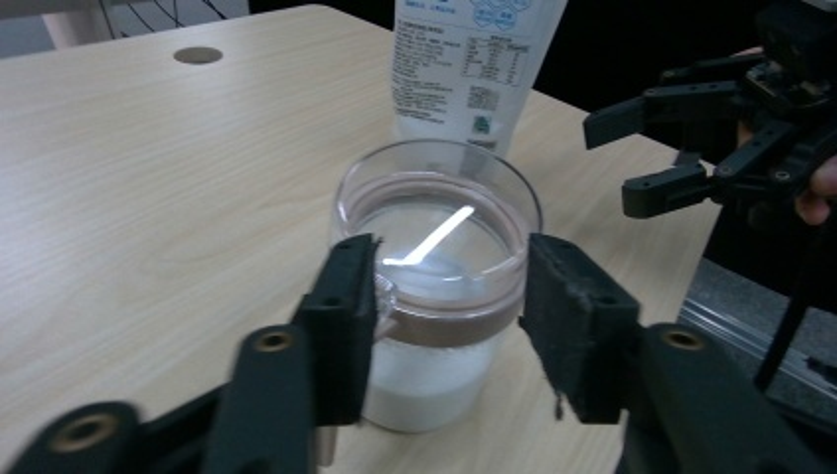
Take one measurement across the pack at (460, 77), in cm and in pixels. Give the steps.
Actual span ≈ 9.8 cm
Opposite edges: (391, 77), (535, 77)
Span in pixels = 535 - 391 = 144 px
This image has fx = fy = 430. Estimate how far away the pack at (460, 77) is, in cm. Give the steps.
Distance = focal length · actual span / span in pixels = 430 · 9.8 / 144 = 29.3 cm
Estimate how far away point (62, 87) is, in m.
0.382
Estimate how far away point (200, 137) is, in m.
0.356
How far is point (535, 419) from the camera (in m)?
0.217
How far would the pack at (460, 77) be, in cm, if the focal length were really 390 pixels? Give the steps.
Distance = focal length · actual span / span in pixels = 390 · 9.8 / 144 = 26.5 cm
